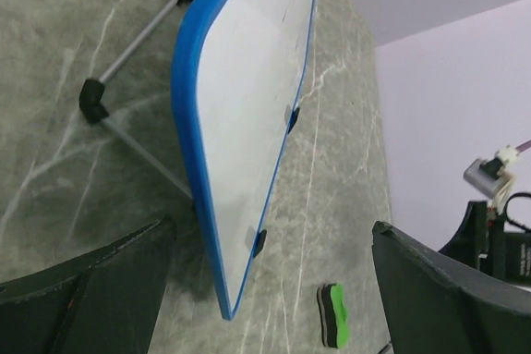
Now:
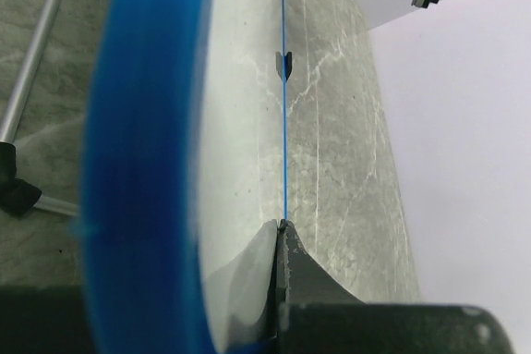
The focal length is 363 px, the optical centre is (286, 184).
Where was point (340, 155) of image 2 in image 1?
[334, 147]
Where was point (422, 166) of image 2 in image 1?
[411, 170]
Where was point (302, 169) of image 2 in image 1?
[301, 150]
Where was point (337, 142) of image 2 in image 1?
[333, 137]
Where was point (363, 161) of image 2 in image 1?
[355, 156]
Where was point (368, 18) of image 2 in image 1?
[374, 37]
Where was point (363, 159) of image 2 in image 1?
[355, 154]
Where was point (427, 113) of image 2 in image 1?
[419, 123]
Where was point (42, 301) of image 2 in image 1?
on the gripper
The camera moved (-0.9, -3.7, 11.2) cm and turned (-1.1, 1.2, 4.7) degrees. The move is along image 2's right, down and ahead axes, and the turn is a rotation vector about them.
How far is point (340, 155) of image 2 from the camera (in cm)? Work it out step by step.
Same point in image 1: (334, 147)
Lens distortion: small
Corrected for the turn = (334, 147) rotated by (1.1, -1.2, -4.7) degrees = (323, 137)
Shift in y = 137 - 155 = -18 px
Pixels from centre = 137 - 184 = -47 px
Depth = (focal length * move down - pixels from centre * move ahead) / shift = (363 * (-3.7) - (-47) * 11.2) / (-18) = (-1343.1 - (-526.4)) / (-18) = -816.7 / (-18) = 45.4 cm
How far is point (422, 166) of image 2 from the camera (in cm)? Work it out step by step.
Same point in image 1: (411, 170)
Lens distortion: small
Corrected for the turn = (411, 170) rotated by (1.1, -1.2, -4.7) degrees = (401, 153)
Shift in x = 401 - 422 = -21 px
Pixels from centre = 401 - 286 = 115 px
Depth = (focal length * move right - pixels from centre * move ahead) / shift = (363 * (-0.9) - 115 * 11.2) / (-21) = (-326.7 - 1288) / (-21) = -1614.7 / (-21) = 76.9 cm
